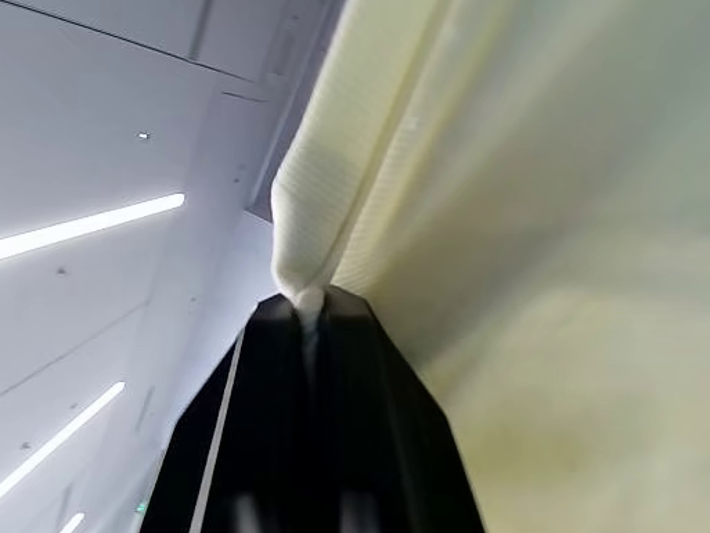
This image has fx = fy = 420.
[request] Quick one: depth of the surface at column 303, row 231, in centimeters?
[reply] Approximately 8.3 cm.
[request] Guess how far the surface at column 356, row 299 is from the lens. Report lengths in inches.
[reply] Approximately 3.0 in.
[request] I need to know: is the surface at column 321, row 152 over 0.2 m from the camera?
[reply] No.
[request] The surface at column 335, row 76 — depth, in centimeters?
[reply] Approximately 7.7 cm.
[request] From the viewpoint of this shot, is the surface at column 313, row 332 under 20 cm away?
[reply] Yes.
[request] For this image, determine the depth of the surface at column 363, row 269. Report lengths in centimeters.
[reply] Approximately 8.7 cm.
